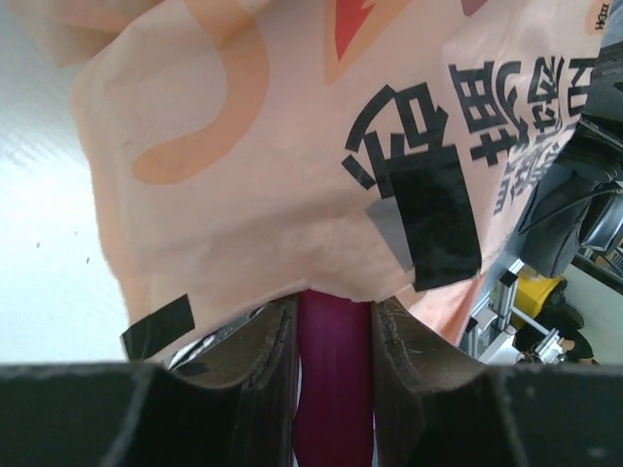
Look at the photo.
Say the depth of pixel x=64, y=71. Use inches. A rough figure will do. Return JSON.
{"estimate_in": 7}
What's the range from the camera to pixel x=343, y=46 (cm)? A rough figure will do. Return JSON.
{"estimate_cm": 12}
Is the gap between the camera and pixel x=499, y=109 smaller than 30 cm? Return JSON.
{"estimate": true}
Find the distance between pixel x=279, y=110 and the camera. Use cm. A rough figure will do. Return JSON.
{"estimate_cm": 12}
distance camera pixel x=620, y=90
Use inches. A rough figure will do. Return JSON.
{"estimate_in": 7}
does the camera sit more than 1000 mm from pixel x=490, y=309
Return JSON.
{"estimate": false}
